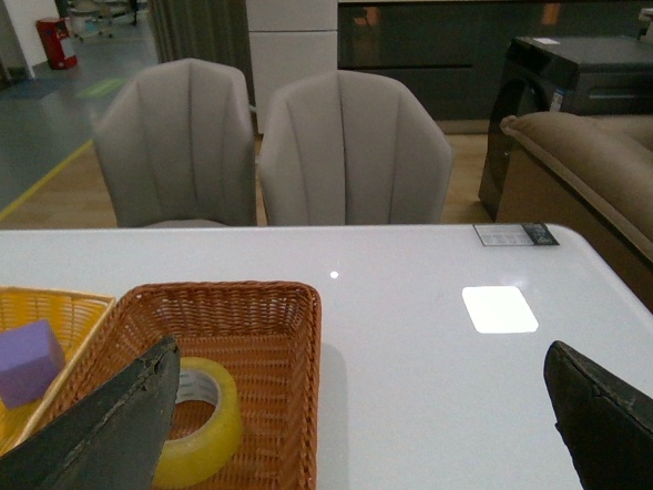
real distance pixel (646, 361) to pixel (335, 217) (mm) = 718
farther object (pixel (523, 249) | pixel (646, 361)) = pixel (523, 249)
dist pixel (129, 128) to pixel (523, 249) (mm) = 1013
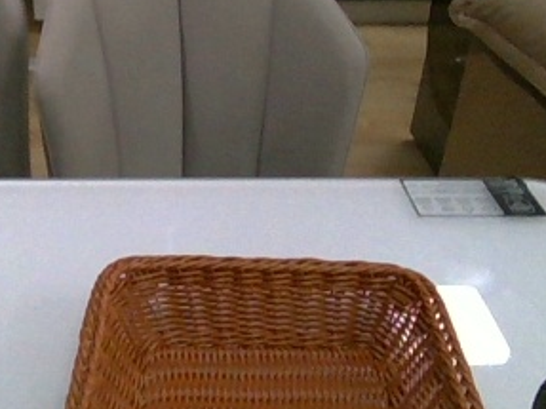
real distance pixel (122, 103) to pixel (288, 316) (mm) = 558
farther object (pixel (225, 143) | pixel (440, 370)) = pixel (225, 143)
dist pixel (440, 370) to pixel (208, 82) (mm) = 652
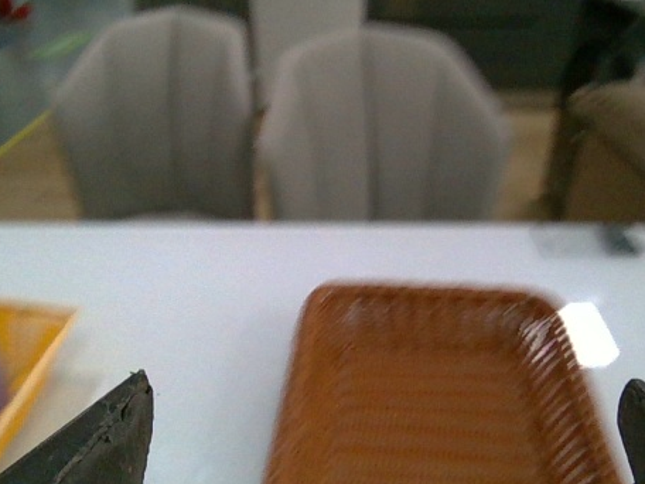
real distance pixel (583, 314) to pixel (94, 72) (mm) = 933
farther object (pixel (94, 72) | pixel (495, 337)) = pixel (94, 72)
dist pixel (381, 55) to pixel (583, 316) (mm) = 608
